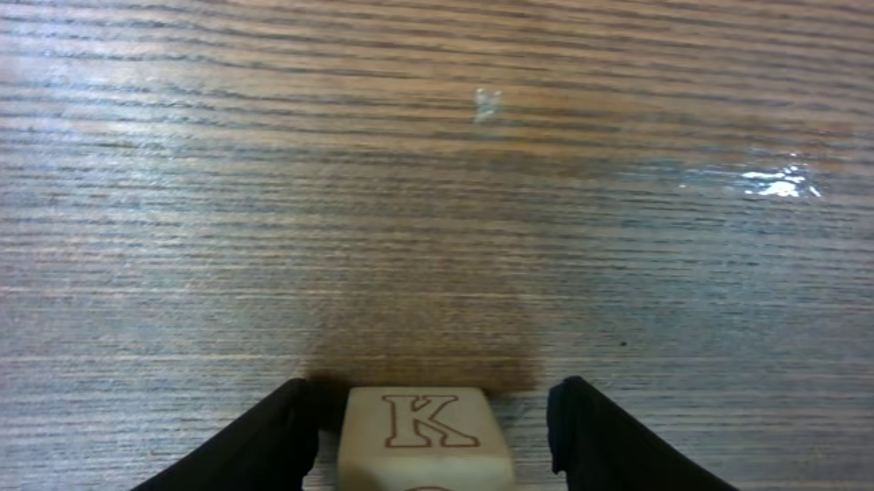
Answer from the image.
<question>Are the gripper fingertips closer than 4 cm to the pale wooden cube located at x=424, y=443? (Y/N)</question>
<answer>Y</answer>
